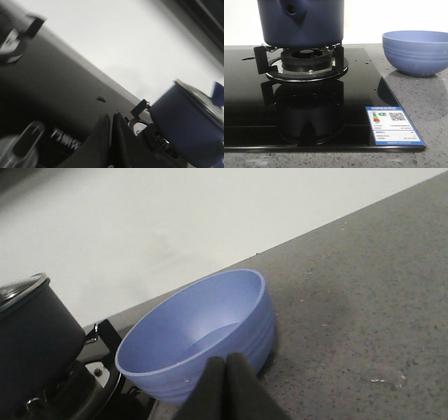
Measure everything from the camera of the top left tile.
### Ignoring left-right and up-down, how far ahead of the fingers along the tool axis is the stove knob seen at column 20, row 147? Report lengths in inches. Reply in plain English.
Looking down the gripper's axis, the fingertips are behind the stove knob seen at column 20, row 147 by 2.1 inches.

### Ignoring left-right and up-down, how far ahead of the fingers along the tool axis is the pot seen at column 185, row 126? Report lengths in inches. Reply in plain English.
Looking down the gripper's axis, the fingertips are behind the pot seen at column 185, row 126 by 5.6 inches.

### Determine the lateral and vertical displacement of the end effector required to align it with the stove knob seen at column 20, row 147 in the gripper's own frame. Report lengths in inches. Reply in plain English.
Centering the claw on the stove knob seen at column 20, row 147 means moving it 3.8 inches to the left and 2.6 inches down.

### Need the left-right offset of the pot seen at column 185, row 126 wrt the fingertips. Report lengths in inches. Reply in plain English.
Taken left-right from the claw, the pot seen at column 185, row 126 is located 4.9 inches to the right.

